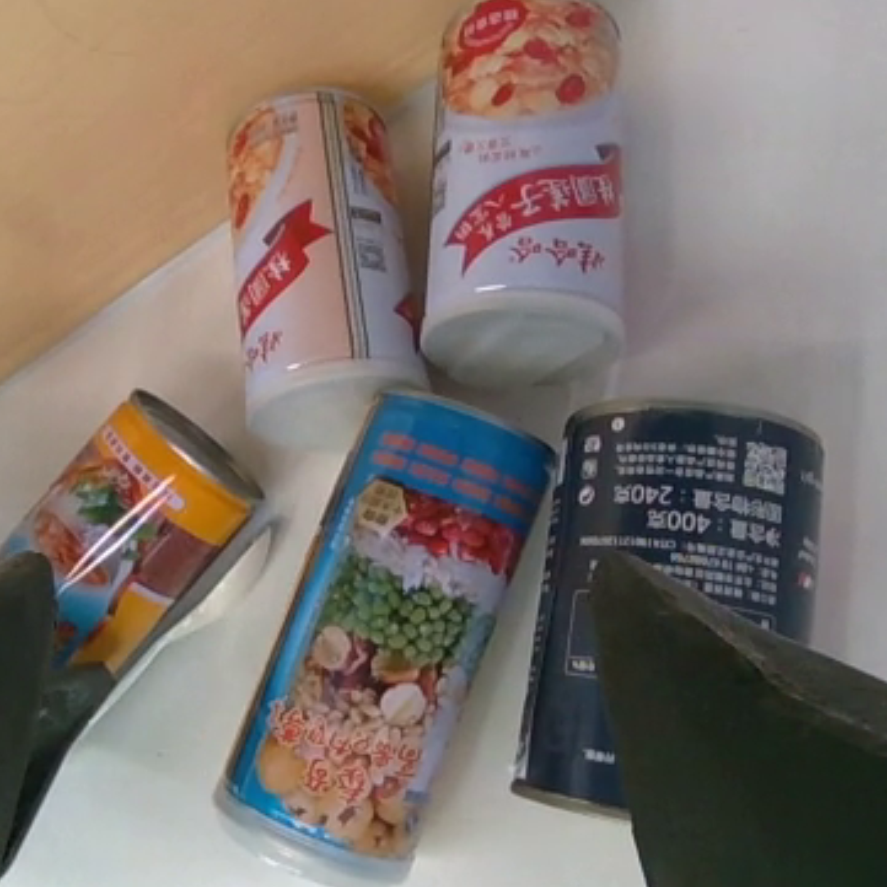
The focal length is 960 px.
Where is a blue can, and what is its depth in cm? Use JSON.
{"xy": [386, 637], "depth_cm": 28.0}
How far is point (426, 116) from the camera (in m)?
0.39
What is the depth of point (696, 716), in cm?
10.6
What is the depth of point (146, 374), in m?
0.43
